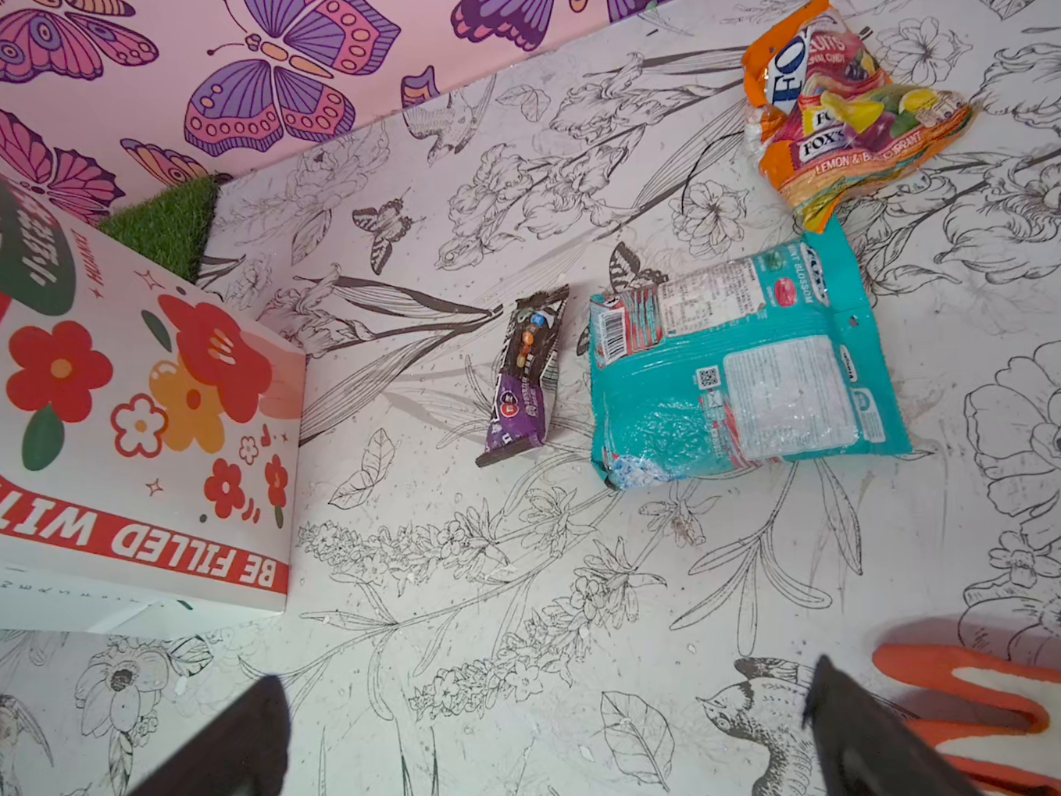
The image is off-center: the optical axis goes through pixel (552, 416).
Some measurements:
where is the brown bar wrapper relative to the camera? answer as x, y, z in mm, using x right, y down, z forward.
(-15, -19, 355)

